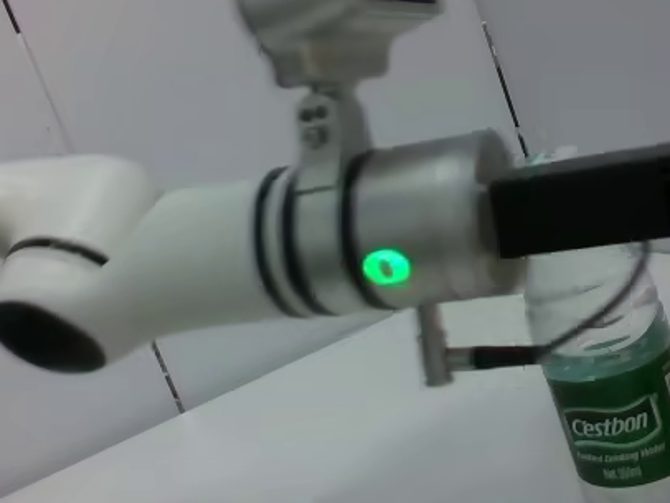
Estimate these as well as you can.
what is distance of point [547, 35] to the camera 86.7 centimetres
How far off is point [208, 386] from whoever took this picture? 91.1 centimetres
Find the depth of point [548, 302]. 43.8 centimetres
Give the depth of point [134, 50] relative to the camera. 86.0 centimetres
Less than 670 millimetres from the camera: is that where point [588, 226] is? yes
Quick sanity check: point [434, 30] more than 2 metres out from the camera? no
